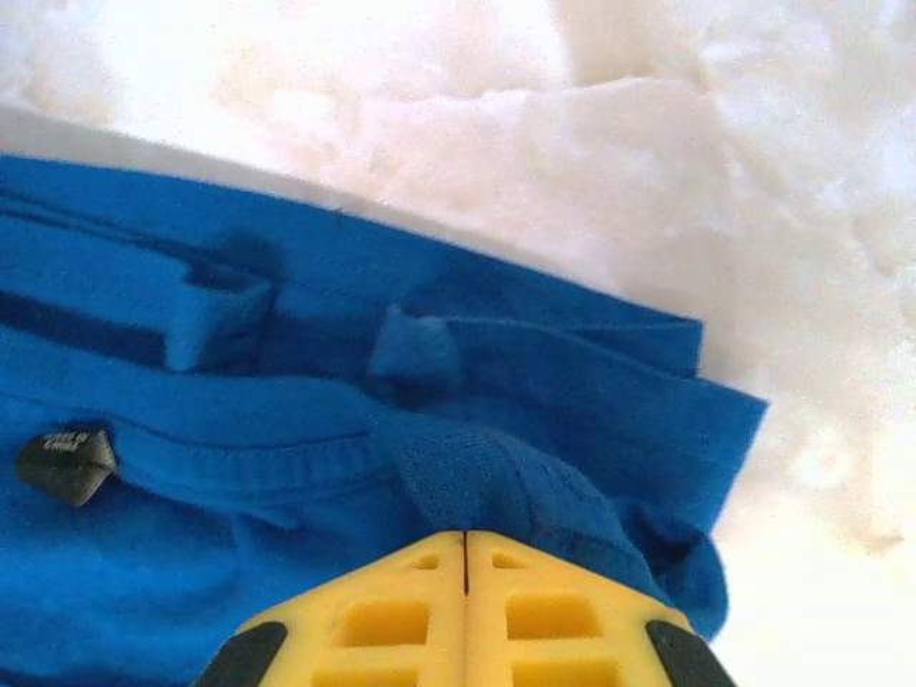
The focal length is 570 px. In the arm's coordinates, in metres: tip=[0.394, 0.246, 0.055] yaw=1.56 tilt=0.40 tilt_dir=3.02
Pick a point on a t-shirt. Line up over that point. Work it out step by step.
T-shirt: at (288, 286)
Spot straight below the gripper: (451, 484)
Offset right in the image ≈ -0.037 m
Offset up in the image ≈ 0.048 m
Image right, in the arm's axes = (cos(yaw), sin(yaw)) = (cos(1.56), sin(1.56)) = (0.011, 1.000)
Image up, in the arm's axes = (-sin(yaw), cos(yaw)) = (-1.000, 0.011)
Move = offset right · image right + offset up · image up = -0.037 · (0.011, 1.000) + 0.048 · (-1.000, 0.011) = (-0.048, -0.036) m
Goal = tip + move = (0.394, 0.246) + (-0.048, -0.036) = (0.346, 0.210) m
Distance to move = √((-0.048)² + (-0.036)²) = 0.060 m
Already lined up (within 0.02 m)? 0.060 ≥ 0.02, so no
